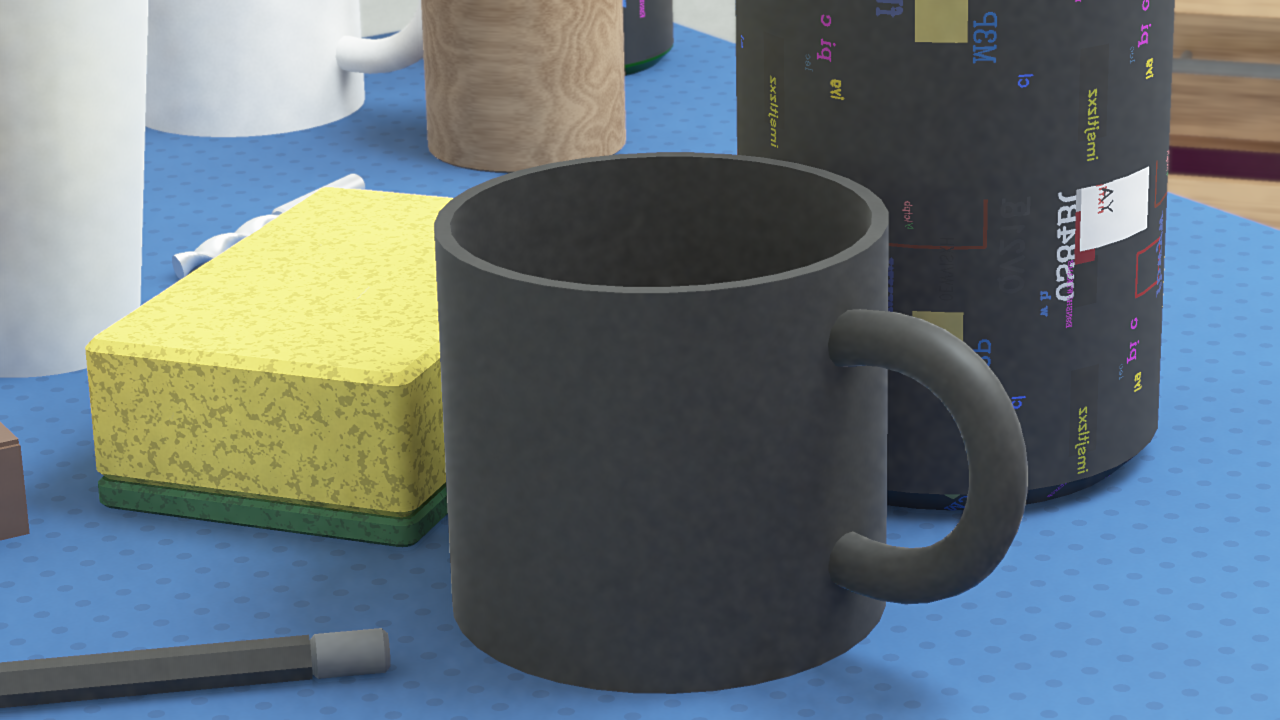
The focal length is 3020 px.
Weighing pixel (993, 389) against the sponge at (286, 379) for camera distance, the nearer is pixel (993, 389).
Between pixel (693, 632) and pixel (1219, 65), the one more in the foreground is pixel (693, 632).
As the crow flies, the mug at (690, 422) to the sponge at (286, 379) is 11 centimetres.
From the viewpoint of this photo, the mug at (690, 422) is 52 centimetres away.
